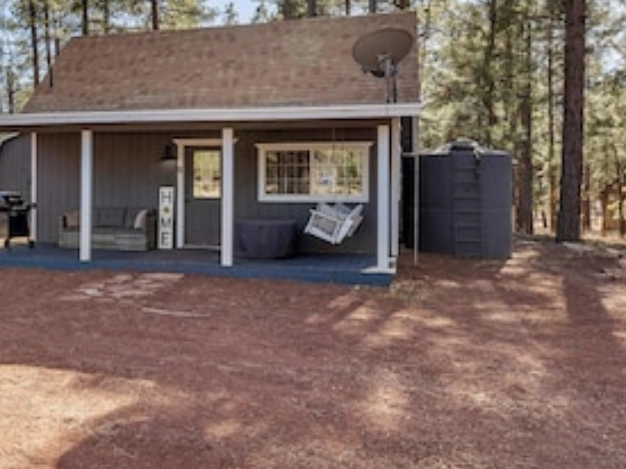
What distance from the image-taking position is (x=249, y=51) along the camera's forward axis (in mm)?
12243

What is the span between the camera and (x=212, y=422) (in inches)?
151

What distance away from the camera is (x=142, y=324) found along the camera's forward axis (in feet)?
20.4

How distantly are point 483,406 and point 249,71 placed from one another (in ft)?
27.6

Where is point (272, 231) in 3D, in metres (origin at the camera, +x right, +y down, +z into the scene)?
(-0.61, -0.06, 9.77)

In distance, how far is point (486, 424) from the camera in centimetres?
418

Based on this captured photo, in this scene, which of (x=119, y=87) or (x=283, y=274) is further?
(x=119, y=87)

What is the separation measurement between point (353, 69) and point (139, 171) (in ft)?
12.7

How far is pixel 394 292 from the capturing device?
340 inches

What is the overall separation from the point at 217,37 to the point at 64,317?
783cm

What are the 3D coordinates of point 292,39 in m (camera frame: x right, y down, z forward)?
(-0.40, -3.48, 12.39)

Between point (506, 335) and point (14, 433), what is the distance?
4.45 m

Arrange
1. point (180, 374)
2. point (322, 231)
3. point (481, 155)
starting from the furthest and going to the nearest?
point (481, 155)
point (322, 231)
point (180, 374)

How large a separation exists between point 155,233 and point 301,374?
22.2 feet

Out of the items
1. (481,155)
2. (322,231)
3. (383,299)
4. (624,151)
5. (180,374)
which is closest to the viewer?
(180,374)

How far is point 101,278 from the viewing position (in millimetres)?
8703

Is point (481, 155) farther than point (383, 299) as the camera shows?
Yes

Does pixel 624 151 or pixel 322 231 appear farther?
pixel 624 151

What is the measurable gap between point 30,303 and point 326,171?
5.31 meters

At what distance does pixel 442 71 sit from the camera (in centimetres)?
2125

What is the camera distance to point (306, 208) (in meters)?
11.0

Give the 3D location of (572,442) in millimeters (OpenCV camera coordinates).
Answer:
(1279, 1048, 4005)

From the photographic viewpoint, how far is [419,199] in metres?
13.0
